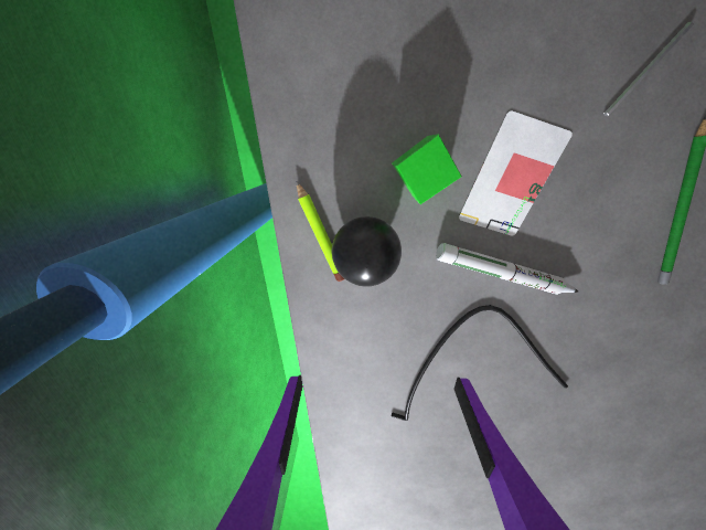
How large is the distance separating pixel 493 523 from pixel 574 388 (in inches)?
12.37

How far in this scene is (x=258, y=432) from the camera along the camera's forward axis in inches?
35.51

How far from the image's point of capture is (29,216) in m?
0.306

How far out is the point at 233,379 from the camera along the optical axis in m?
0.747

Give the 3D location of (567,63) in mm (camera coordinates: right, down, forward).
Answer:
(149, -140, 183)

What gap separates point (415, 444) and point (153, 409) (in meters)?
0.457

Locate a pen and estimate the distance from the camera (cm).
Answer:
[317, 228], 22.7 cm

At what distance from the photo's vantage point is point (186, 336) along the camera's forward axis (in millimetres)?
563

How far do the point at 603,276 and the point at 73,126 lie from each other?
0.654m

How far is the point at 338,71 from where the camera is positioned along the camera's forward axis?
18.9 cm

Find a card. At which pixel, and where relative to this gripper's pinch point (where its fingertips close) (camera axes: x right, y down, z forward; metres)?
(514, 172), offset (0.120, -0.122, 0.104)

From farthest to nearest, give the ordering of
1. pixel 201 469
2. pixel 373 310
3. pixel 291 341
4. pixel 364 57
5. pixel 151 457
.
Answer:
pixel 291 341, pixel 201 469, pixel 151 457, pixel 373 310, pixel 364 57

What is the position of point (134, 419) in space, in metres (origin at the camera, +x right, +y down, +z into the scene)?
(-0.359, 0.253, 0.432)

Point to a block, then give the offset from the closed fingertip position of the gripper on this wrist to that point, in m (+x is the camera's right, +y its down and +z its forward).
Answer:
(427,168), offset (0.041, -0.115, 0.075)

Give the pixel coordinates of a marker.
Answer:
(503, 269)

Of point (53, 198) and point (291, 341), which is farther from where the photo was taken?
point (291, 341)

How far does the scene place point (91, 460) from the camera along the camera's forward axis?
1.195ft

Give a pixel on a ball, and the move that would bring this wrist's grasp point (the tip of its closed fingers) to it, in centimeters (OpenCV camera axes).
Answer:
(366, 251), offset (-0.1, -5.8, 7.9)

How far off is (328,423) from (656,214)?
403 mm

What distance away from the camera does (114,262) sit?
0.865ft

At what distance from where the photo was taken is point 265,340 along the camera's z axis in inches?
38.78

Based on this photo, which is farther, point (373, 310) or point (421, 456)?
point (421, 456)
